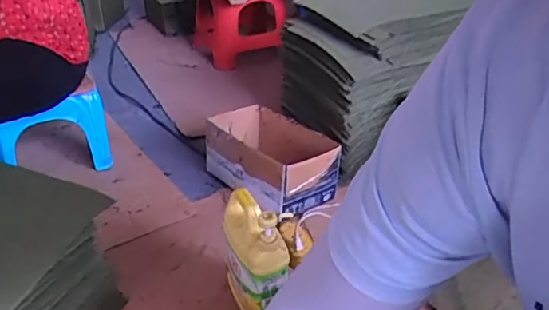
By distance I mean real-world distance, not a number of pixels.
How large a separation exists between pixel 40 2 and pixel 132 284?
613 mm

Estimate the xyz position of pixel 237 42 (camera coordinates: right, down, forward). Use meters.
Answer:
(-0.132, -0.398, 1.904)

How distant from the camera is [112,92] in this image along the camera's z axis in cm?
170.9

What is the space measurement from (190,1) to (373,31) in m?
1.23

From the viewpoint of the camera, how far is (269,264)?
823mm

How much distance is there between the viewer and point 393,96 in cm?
122.6

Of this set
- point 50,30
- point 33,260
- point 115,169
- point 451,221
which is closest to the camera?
point 451,221

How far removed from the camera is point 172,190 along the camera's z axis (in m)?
1.27

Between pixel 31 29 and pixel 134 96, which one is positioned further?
pixel 134 96

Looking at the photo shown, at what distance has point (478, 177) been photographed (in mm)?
270

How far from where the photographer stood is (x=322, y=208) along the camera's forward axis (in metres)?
1.20

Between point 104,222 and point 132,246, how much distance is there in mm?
114

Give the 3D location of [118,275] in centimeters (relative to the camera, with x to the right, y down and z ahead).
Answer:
(-29.5, 22.7, 101.6)

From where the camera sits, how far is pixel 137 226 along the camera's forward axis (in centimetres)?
115.8

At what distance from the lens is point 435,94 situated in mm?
276

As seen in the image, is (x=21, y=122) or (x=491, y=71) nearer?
(x=491, y=71)

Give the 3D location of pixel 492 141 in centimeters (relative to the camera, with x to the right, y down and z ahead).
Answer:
(10.4, -0.7, 25.6)

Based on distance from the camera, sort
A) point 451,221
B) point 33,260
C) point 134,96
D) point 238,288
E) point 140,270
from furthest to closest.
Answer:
point 134,96
point 140,270
point 238,288
point 33,260
point 451,221

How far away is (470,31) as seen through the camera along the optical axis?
266 millimetres

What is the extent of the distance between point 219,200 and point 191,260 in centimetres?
19.8

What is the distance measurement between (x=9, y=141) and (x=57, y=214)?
454mm

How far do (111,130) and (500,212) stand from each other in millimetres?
1326

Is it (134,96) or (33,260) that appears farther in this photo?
(134,96)
